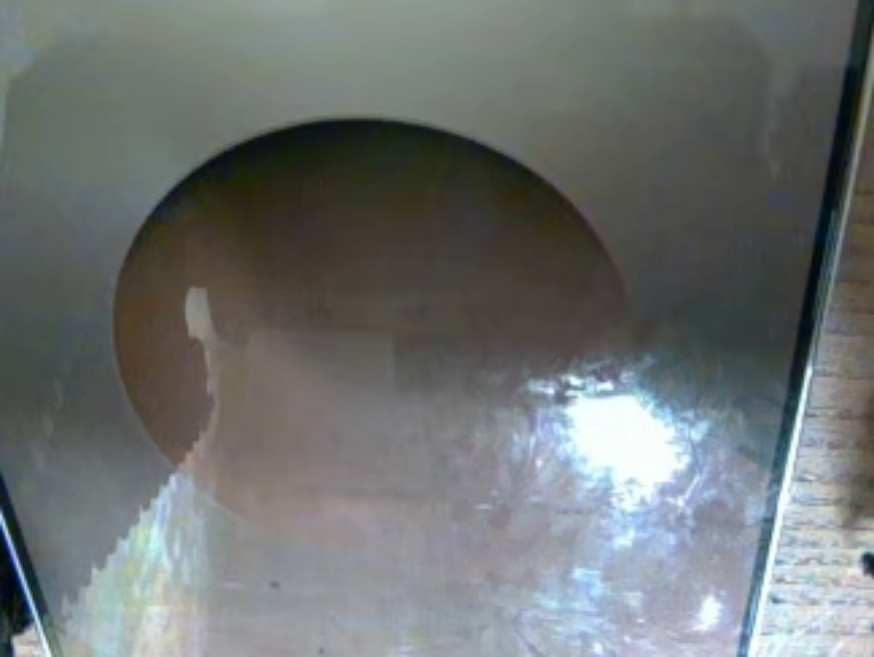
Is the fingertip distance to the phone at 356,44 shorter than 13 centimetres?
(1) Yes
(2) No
1
